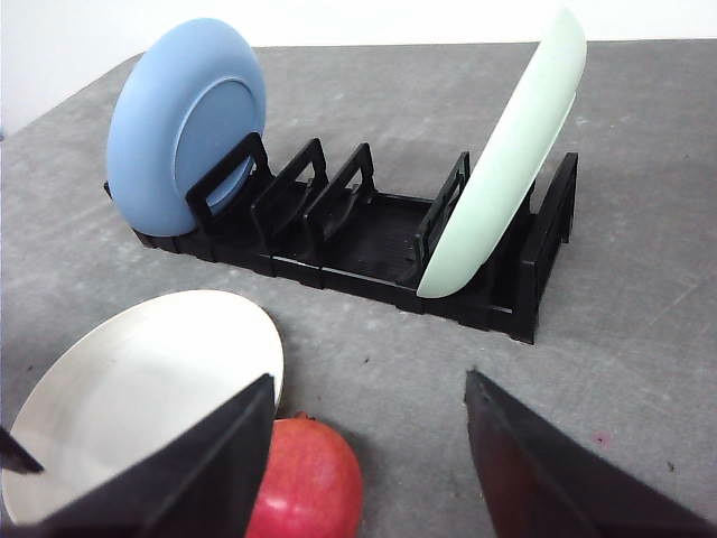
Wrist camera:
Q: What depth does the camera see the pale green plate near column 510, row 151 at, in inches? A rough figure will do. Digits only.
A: 10
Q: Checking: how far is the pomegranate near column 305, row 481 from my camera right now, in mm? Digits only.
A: 245
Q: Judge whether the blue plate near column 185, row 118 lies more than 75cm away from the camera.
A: no
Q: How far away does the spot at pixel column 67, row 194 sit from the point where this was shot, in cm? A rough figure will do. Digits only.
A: 64
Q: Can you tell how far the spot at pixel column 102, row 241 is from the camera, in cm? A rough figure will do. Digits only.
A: 55
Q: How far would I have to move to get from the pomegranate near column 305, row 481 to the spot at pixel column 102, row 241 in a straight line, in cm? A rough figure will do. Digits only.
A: 42
